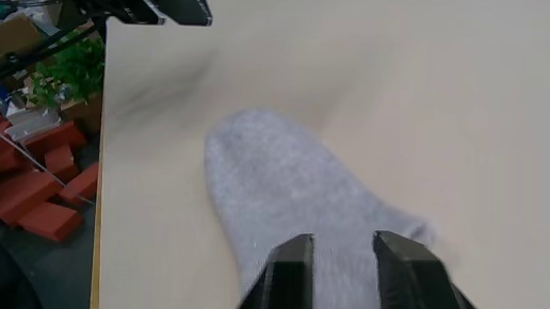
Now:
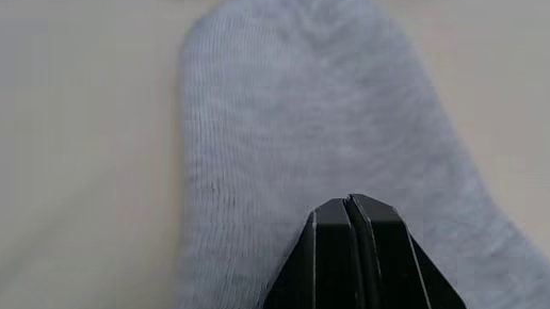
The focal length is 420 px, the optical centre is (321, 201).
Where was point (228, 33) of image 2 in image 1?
[239, 134]
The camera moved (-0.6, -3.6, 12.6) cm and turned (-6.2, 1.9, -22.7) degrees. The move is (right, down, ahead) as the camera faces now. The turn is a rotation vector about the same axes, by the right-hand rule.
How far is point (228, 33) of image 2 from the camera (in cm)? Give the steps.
Same point in image 1: (239, 134)
Lens distortion: small
Corrected for the turn = (239, 134) rotated by (6.2, -1.9, 22.7) degrees = (265, 57)
Shift in x = 265 − 228 = 37 px
Pixels from centre = 265 − 321 = -56 px
Depth = (focal length × move right − pixels from centre × move ahead) / shift = (420 × (-0.6) − (-56) × 12.6) / 37 = (-252 − (-705.6)) / 37 = 453.6 / 37 = 12.3 cm
